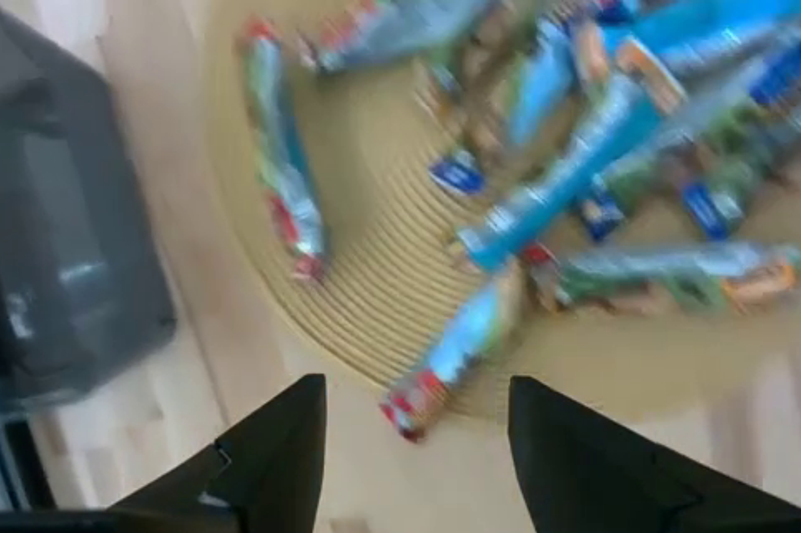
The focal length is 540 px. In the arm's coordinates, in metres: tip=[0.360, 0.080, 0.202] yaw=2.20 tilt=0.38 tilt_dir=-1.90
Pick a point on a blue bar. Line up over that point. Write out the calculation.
Blue bar: pixel (456, 347)
Spot straight below the gripper: (465, 328)
Gap right in the picture ≈ -0.005 m
Gap up in the picture ≈ -0.010 m
Picture right, in the arm's axes = (cos(yaw), sin(yaw)) = (cos(2.20), sin(2.20)) = (-0.589, 0.808)
Picture up, in the arm's axes = (-sin(yaw), cos(yaw)) = (-0.808, -0.589)
Move = gap right * picture right + gap up * picture up = -0.005 * (-0.589, 0.808) + (-0.010) * (-0.808, -0.589) = (0.011, 0.002) m
Goal = tip + move = (0.360, 0.080) + (0.011, 0.002) = (0.371, 0.082) m
Distance to move = sqrt(0.011^2 + 0.002^2) = 0.011 m
Lined up before moving (within 0.02 m)? 0.011 < 0.02, so yes
